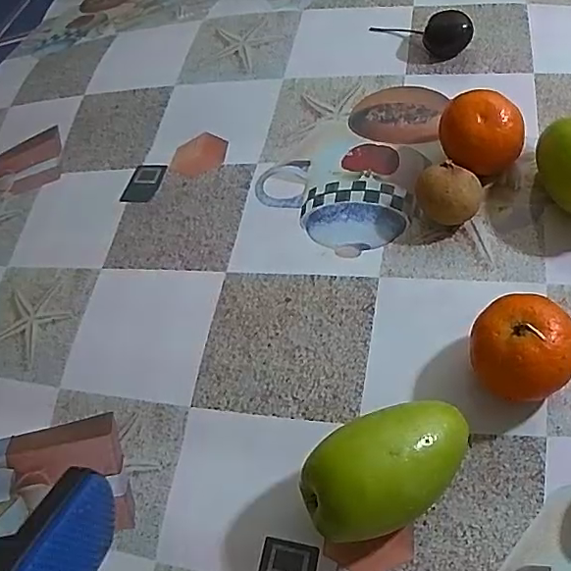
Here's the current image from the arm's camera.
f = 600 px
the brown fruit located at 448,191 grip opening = 3 centimetres
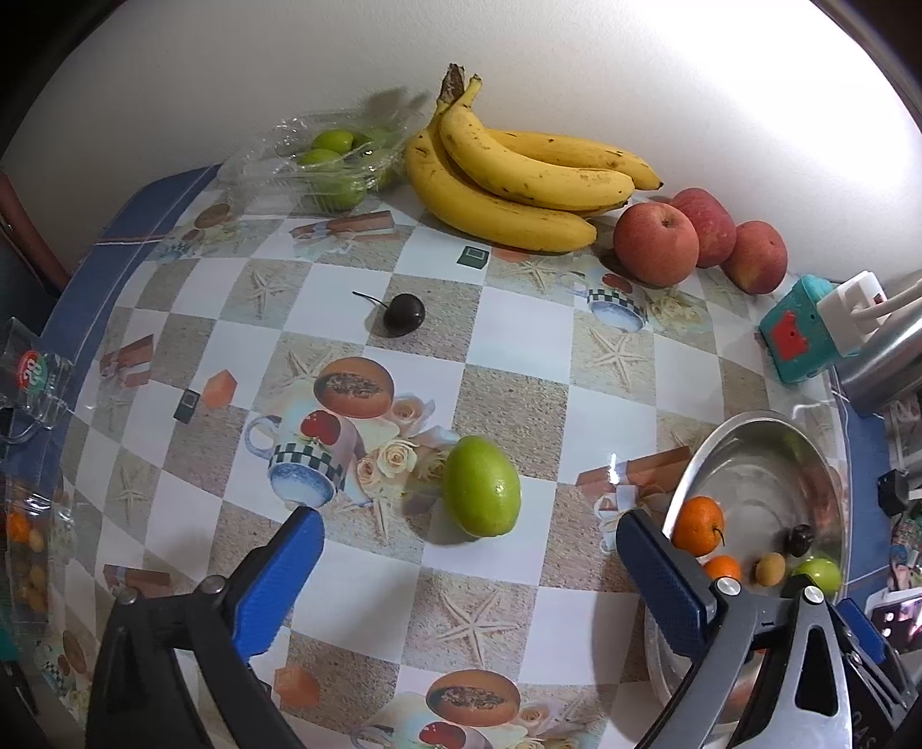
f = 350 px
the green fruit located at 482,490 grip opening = 4 centimetres
